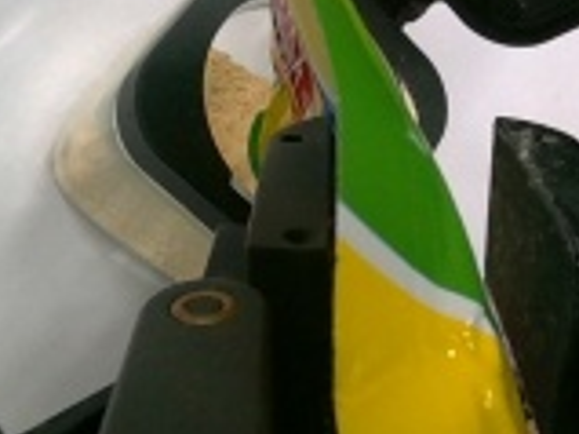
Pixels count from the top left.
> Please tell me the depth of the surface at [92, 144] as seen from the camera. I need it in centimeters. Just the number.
22.8
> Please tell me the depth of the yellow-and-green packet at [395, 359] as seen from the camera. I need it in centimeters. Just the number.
7.7
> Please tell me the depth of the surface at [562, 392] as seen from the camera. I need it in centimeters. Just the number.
8.2
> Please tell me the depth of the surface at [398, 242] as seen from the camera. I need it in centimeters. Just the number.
8.5
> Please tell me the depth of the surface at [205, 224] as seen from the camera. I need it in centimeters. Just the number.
19.1
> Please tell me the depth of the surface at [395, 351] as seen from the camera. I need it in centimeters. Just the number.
7.7
